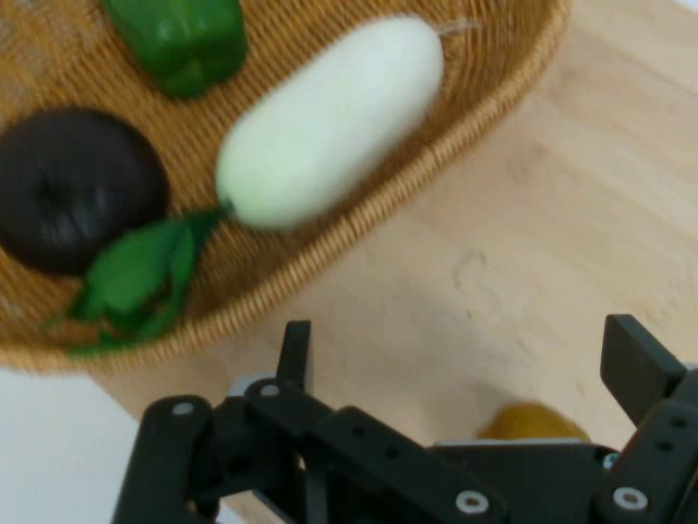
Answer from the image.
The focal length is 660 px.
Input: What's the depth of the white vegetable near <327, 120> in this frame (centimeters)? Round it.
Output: About 29cm.
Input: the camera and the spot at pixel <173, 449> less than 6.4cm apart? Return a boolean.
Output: false
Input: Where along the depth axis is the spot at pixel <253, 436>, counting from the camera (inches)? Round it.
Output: 5in or so.
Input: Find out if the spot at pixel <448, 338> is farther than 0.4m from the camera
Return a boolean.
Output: false
